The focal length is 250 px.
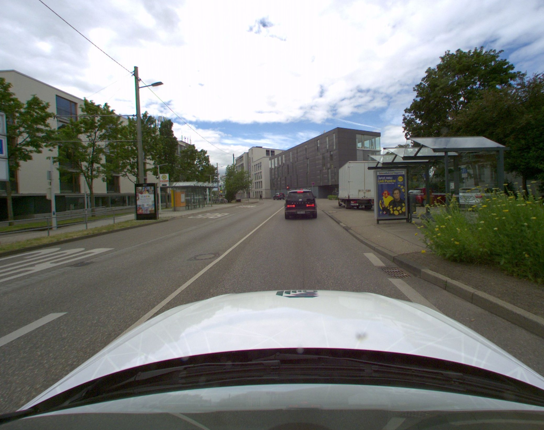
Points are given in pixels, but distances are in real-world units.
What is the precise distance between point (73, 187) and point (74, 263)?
2987cm

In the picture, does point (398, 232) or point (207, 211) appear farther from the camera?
point (207, 211)

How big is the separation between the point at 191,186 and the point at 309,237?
1931cm

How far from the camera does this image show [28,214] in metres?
25.5

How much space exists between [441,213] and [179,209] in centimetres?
2285

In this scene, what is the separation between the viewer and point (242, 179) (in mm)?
46433

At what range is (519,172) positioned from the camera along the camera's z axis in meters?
15.4

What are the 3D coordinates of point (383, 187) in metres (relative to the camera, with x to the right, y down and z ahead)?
(4.65, -1.13, 10.06)

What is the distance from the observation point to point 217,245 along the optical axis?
27.3ft

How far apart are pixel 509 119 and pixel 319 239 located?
15594mm

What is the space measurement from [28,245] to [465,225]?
12774mm

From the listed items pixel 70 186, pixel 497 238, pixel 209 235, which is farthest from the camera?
pixel 70 186

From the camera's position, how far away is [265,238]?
876cm

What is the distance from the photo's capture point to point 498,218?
3.98 m

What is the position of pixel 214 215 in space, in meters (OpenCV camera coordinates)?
(-4.61, -0.06, 21.14)

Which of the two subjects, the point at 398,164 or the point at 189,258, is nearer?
the point at 189,258

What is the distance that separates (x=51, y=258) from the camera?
311 inches

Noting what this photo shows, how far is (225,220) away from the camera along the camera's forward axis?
1667cm

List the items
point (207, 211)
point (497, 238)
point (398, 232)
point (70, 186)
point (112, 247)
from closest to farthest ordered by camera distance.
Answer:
point (497, 238) → point (398, 232) → point (112, 247) → point (207, 211) → point (70, 186)

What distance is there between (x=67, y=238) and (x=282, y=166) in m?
64.8

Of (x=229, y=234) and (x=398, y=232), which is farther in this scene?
(x=229, y=234)

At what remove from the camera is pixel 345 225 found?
10602 millimetres

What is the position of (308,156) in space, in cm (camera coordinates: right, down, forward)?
(852, -1312, 5662)
